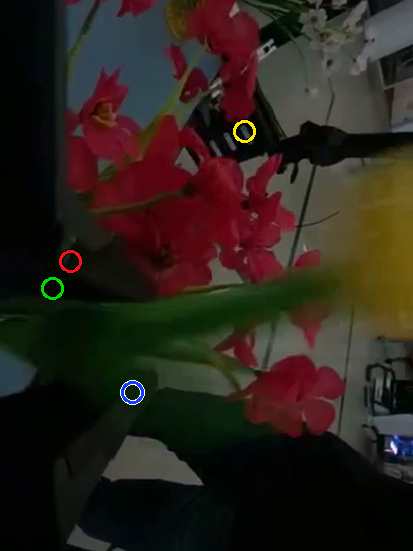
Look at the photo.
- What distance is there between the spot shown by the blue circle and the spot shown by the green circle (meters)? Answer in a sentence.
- In the real scene, the spot shown by the blue circle and the spot shown by the green circle are separated by 0.031 meters, point to point.
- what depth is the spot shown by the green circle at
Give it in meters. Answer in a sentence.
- The range from the camera to the spot shown by the green circle is 0.073 meters.
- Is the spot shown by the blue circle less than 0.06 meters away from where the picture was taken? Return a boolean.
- False
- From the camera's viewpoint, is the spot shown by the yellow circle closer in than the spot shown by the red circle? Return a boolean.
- False
